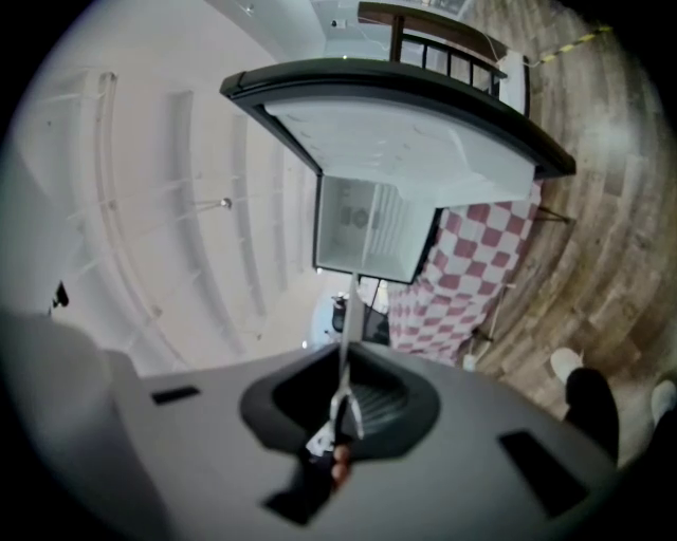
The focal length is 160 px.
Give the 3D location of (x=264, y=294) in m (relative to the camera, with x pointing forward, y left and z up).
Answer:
(4.260, 2.211, -0.767)

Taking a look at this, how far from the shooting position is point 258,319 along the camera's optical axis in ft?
13.246

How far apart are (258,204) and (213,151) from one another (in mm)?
1564

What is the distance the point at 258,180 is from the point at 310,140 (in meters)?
3.878

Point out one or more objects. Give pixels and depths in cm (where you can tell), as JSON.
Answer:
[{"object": "fridge", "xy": [369, 238], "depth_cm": 76.0}, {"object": "plate", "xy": [354, 312]}]

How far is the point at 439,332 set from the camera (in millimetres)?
651

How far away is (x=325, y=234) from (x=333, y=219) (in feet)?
0.440

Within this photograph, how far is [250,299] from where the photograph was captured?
3747mm

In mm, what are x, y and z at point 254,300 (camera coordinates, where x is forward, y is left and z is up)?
(3923, 2365, -893)

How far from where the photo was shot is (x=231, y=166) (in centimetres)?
235.0

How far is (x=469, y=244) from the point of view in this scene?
430 mm

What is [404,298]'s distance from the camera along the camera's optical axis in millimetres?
775

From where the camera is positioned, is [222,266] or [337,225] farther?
[222,266]

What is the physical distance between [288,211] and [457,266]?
458.2 centimetres

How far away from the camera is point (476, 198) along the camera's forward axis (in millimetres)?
241

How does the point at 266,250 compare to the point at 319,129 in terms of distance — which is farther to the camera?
the point at 266,250

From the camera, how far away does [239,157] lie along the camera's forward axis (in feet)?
8.071

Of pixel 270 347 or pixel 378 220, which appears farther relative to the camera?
pixel 270 347
